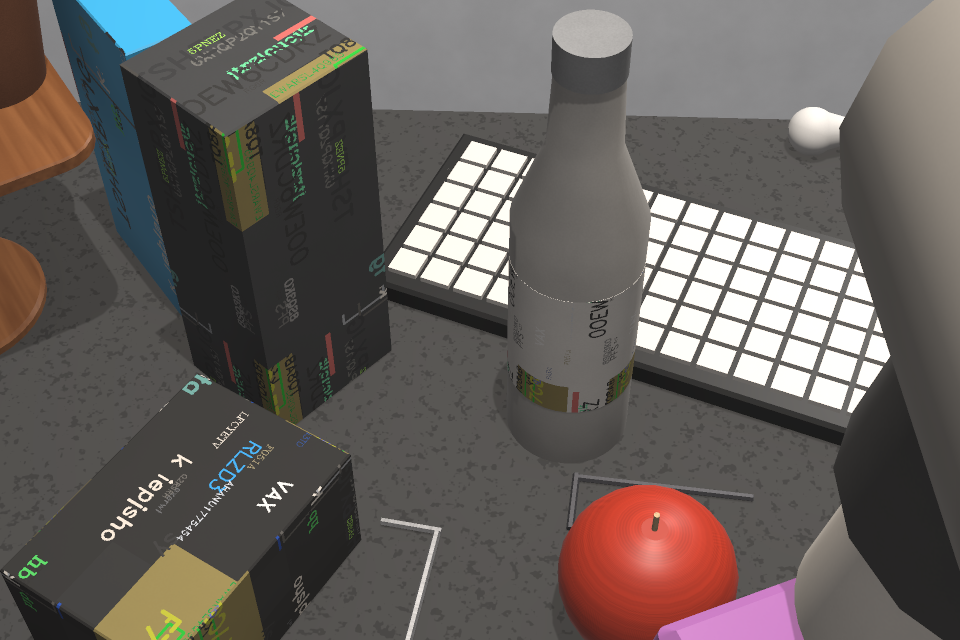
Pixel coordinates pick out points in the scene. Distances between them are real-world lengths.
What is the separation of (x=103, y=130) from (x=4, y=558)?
21.5cm

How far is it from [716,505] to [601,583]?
11.6cm

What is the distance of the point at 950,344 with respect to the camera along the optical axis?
0.240 m

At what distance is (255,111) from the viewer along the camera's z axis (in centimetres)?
54.2

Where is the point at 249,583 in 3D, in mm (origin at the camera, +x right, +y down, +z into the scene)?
(-93, 106, 552)

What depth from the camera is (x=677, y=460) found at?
2.184ft

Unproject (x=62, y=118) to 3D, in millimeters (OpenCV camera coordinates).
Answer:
(-196, -95, 645)

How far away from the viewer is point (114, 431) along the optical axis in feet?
2.228

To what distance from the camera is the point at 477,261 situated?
73.3cm

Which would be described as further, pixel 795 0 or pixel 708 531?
pixel 795 0

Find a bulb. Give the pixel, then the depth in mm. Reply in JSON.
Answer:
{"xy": [814, 130], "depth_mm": 793}

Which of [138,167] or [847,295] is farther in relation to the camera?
[847,295]

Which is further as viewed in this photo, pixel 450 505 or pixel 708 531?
pixel 450 505

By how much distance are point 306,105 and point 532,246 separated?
0.357 feet

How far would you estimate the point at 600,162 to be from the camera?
541mm

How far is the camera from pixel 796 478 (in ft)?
2.160

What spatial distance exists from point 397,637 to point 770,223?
0.314 meters

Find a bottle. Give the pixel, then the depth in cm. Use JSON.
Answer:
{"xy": [577, 254], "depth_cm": 56.0}

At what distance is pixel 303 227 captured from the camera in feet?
1.971
